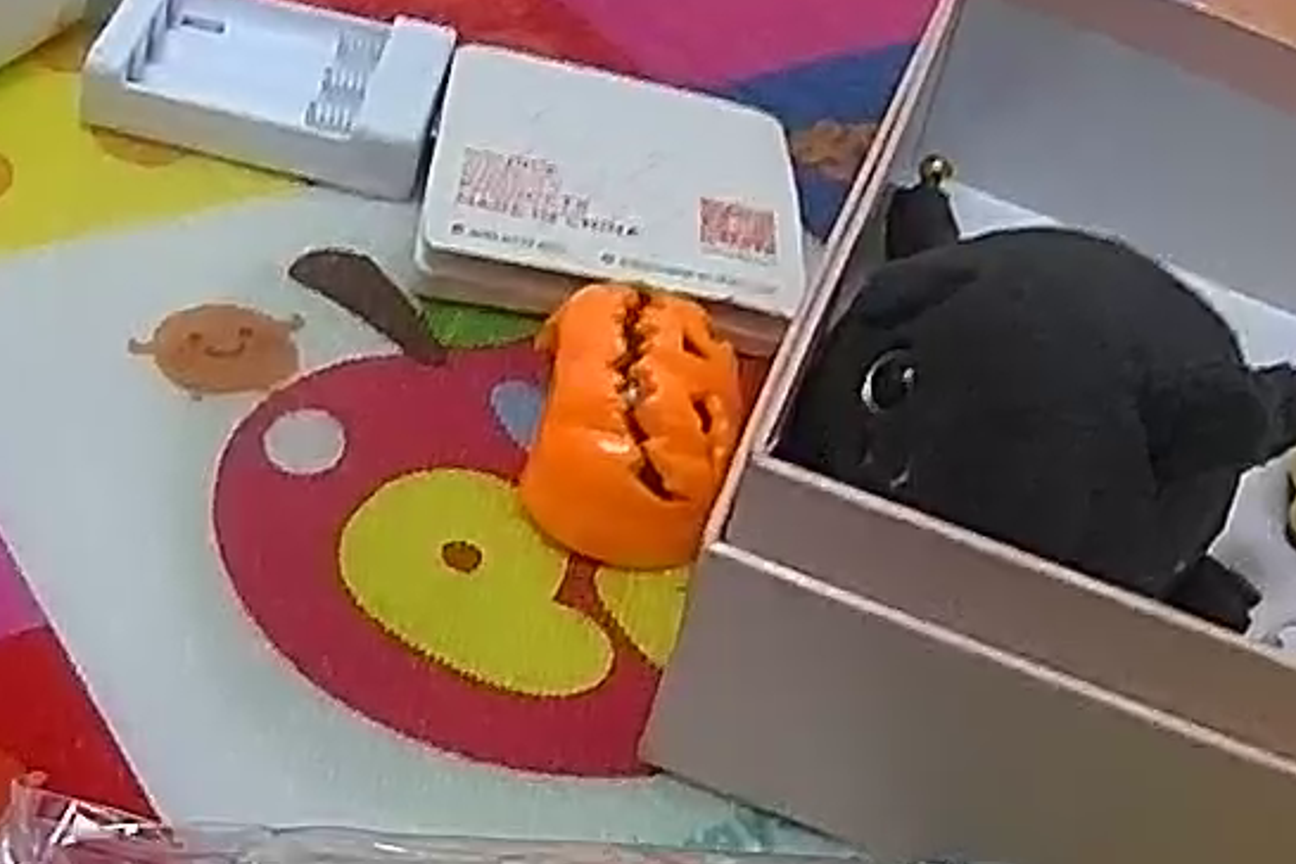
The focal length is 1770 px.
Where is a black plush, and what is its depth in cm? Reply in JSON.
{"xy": [1028, 402], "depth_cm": 25.3}
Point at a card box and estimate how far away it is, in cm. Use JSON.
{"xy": [613, 212], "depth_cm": 36.4}
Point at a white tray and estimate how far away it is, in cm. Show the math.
Position in the image: (281, 74)
Endpoints: (99, 37), (435, 120)
Size in the image = √((435 − 99)² + (120 − 37)²) = 346 px
True size ≈ 7.7 cm
Distance from the camera = focal length × true size / size in the image = 1770 × 7.7 / 346 = 39.4 cm
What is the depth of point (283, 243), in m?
0.366
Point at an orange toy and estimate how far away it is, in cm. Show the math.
Position in the image: (637, 426)
Endpoints: (602, 568), (662, 292)
Size in the image = √((662 − 602)² + (568 − 292)²) = 282 px
True size ≈ 5.0 cm
Distance from the camera = focal length × true size / size in the image = 1770 × 5.0 / 282 = 31.4 cm
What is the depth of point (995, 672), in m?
0.235
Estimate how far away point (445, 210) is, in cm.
35.5
